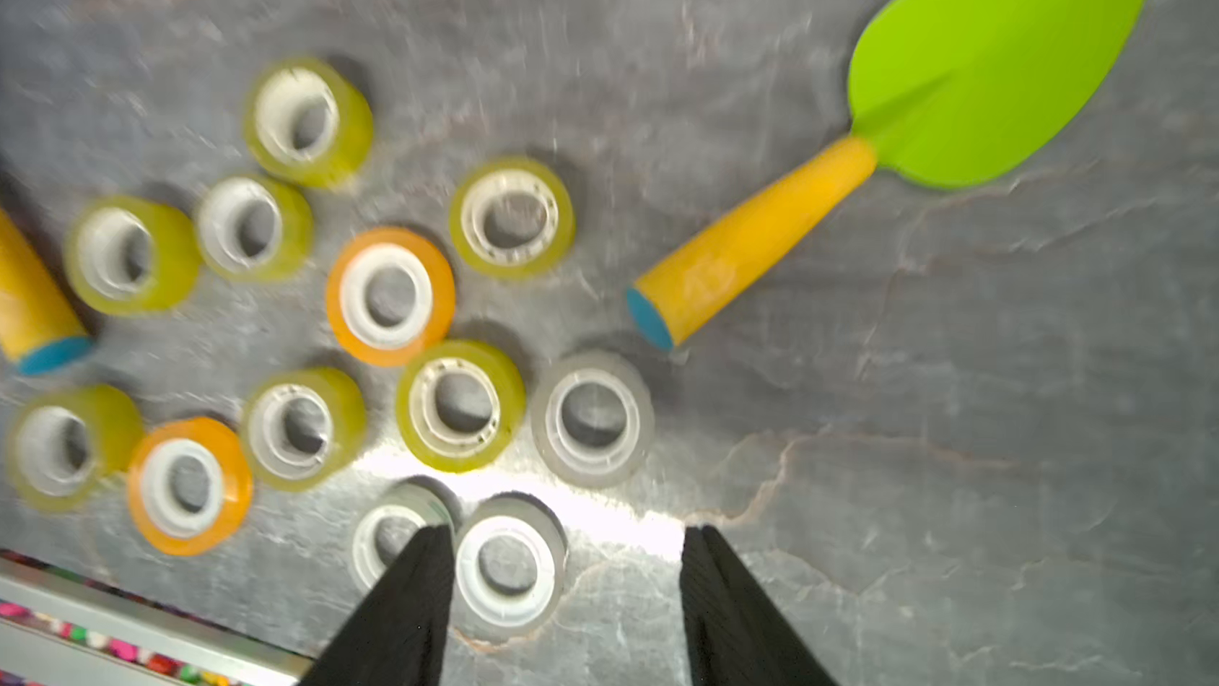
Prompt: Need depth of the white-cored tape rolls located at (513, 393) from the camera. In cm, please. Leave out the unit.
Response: 19.4

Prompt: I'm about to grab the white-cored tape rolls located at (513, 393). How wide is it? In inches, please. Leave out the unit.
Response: 2.0

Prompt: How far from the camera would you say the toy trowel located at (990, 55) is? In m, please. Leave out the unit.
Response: 0.181

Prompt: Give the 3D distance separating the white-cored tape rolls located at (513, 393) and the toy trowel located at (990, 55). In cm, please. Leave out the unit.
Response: 21.6

